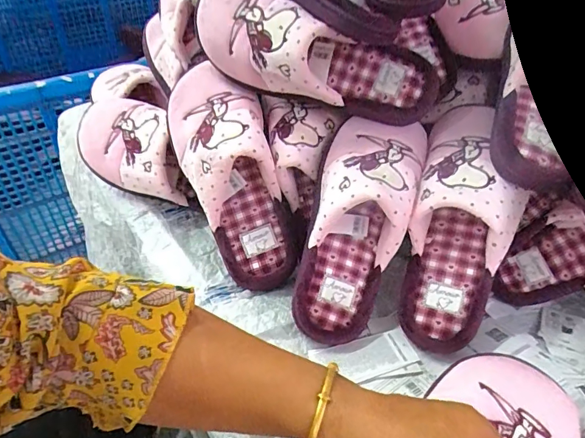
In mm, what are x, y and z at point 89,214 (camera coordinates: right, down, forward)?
(-284, -6, 608)

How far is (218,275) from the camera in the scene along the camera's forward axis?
1.501ft

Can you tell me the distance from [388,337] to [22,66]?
135.6 cm

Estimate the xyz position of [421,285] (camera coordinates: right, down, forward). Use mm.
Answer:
(123, 64, 413)

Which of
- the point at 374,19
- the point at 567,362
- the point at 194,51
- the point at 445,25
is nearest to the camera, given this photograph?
the point at 374,19

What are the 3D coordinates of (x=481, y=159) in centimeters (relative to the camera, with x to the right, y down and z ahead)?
(17.2, -5.4, 39.4)

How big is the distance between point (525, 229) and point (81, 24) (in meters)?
1.395

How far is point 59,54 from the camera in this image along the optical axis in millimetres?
1312

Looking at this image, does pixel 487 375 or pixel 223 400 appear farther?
pixel 487 375

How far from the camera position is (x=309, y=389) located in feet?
0.860

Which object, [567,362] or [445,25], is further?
[445,25]

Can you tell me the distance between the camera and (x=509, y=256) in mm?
460

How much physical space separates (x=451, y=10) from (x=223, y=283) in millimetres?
377

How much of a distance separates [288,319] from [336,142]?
182 millimetres

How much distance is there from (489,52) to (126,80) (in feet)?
1.569

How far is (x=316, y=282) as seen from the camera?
406 mm

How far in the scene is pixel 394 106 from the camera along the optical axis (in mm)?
421

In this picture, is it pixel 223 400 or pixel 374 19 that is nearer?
pixel 223 400

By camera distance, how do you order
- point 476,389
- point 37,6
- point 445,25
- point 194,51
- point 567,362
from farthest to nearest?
1. point 37,6
2. point 194,51
3. point 445,25
4. point 567,362
5. point 476,389

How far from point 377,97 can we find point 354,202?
11.5 cm

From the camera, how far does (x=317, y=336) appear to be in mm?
398

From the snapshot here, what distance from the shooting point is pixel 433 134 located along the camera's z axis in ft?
1.468

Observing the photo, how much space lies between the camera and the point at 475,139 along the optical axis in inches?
16.18
